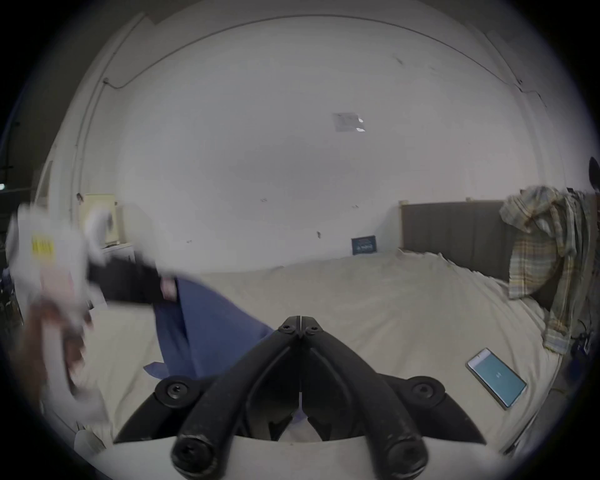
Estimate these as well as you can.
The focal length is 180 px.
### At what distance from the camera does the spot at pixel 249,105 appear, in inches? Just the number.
42.1

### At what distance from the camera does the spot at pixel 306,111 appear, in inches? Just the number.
42.2

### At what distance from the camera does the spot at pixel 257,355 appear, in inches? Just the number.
2.6

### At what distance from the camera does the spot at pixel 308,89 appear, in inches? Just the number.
40.9

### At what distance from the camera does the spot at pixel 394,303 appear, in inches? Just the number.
19.1

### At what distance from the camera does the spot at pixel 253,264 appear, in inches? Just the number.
48.0

